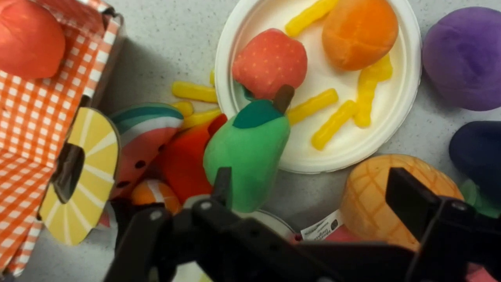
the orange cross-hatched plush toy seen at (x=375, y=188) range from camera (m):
0.230
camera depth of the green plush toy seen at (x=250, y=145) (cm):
18.6
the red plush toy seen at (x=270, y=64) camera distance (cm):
19.8
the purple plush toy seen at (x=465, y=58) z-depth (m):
0.204
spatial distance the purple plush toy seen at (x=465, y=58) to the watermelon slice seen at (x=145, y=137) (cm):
23.3
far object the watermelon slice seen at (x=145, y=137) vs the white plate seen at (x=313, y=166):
white plate
